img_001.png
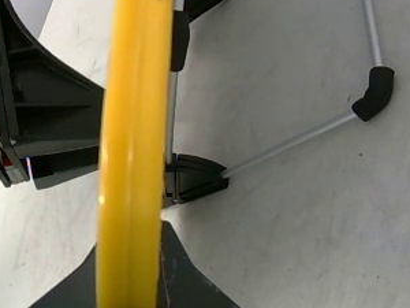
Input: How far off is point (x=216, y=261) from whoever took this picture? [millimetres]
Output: 303 mm.
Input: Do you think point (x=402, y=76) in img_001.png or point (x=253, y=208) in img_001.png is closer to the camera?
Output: Point (x=402, y=76) in img_001.png.
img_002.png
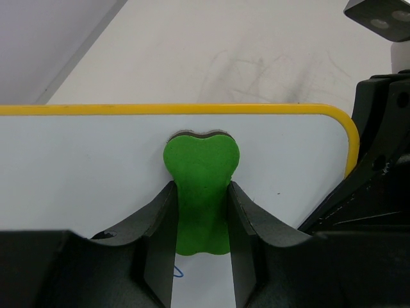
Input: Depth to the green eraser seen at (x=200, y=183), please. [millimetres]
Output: 132 mm.
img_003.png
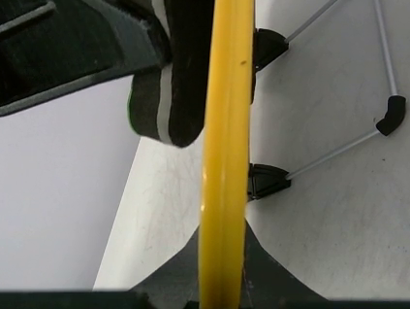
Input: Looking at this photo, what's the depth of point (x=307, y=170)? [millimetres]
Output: 296 mm.
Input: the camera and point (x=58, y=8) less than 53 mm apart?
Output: Nope.
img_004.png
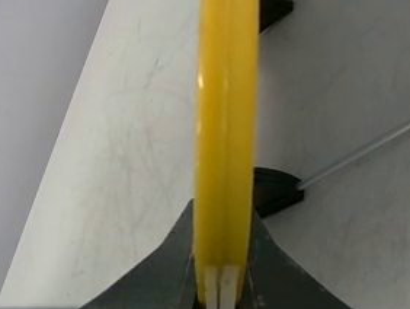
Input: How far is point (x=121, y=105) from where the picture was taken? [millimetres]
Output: 636 mm.
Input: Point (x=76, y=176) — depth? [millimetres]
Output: 690 mm.
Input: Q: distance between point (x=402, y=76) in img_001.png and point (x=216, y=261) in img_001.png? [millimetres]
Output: 136 mm.
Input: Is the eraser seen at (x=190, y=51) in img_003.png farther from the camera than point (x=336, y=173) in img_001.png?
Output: Nope.
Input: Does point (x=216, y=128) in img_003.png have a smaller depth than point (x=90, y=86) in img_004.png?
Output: Yep.
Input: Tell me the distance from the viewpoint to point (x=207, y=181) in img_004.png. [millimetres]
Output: 73 mm.
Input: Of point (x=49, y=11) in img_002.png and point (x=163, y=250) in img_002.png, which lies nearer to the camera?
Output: Point (x=163, y=250) in img_002.png.
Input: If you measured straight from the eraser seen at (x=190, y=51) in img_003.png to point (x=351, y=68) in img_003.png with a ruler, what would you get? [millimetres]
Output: 210 mm.
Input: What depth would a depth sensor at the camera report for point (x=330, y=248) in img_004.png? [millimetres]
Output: 294 mm.
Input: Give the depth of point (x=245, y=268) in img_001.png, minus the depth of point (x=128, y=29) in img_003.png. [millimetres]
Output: 173 mm.
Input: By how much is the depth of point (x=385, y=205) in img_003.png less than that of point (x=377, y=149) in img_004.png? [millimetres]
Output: 69 mm.
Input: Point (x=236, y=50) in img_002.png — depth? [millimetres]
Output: 378 mm.
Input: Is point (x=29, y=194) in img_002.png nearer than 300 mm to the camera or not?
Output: Yep.
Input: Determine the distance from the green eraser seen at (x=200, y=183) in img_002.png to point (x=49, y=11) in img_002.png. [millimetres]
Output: 344 mm.
